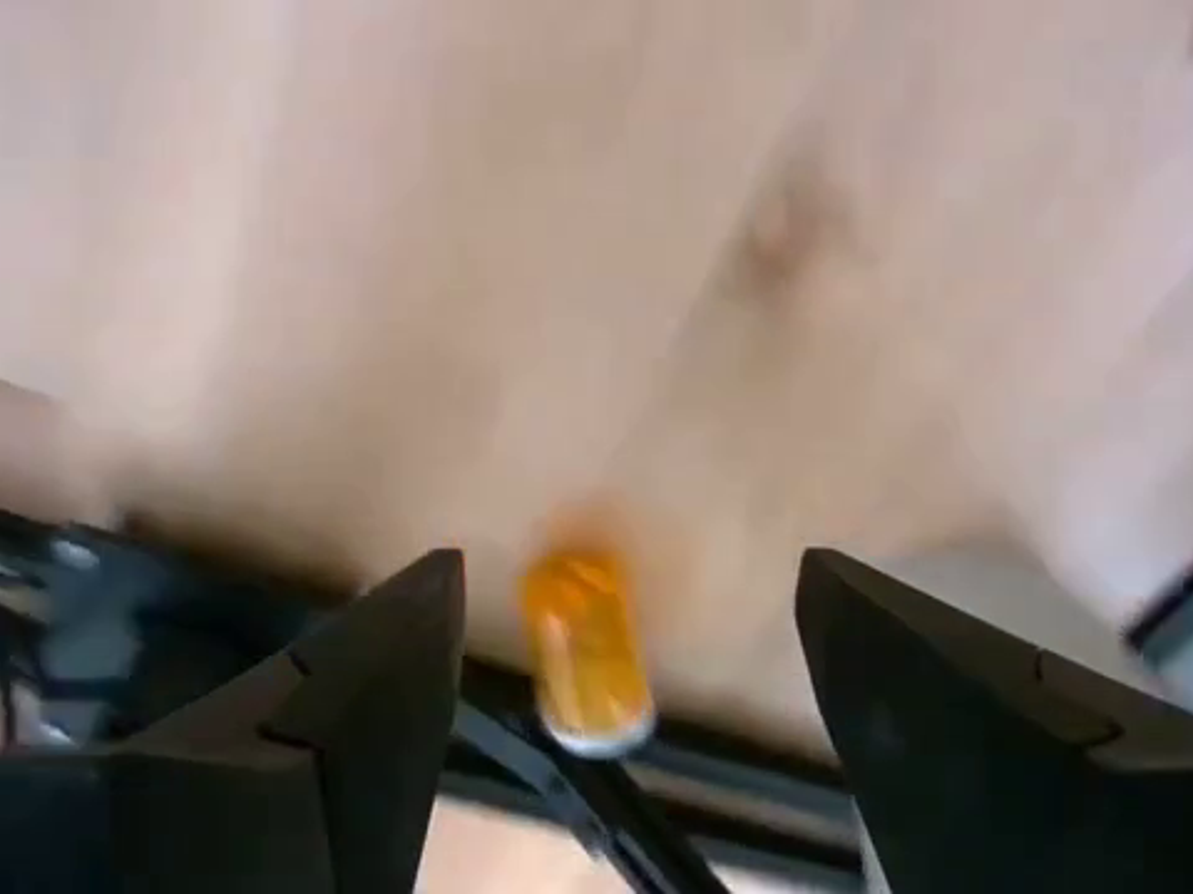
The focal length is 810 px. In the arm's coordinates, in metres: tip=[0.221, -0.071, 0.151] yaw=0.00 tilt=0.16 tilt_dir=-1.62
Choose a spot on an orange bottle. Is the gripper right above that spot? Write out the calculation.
Orange bottle: at (585, 649)
Going straight down, the gripper lands at: (592, 264)
Offset right in the image ≈ -0.001 m
Offset up in the image ≈ -0.125 m
Image right, in the arm's axes = (cos(yaw), sin(yaw)) = (cos(0.00), sin(0.00)) = (1.000, 0.000)
Image up, in the arm's axes = (-sin(yaw), cos(yaw)) = (0.000, 1.000)
Move = offset right × image right + offset up × image up = -0.001 × (1.000, 0.000) + (-0.125) × (0.000, 1.000) = (-0.001, -0.125) m
Goal = tip + move = (0.221, -0.071) + (-0.001, -0.125) = (0.220, -0.196) m
Length of the move = √((-0.001)² + (-0.125)²) = 0.125 m
Lined up (within 0.02 m)? 0.125 ≥ 0.02, so no
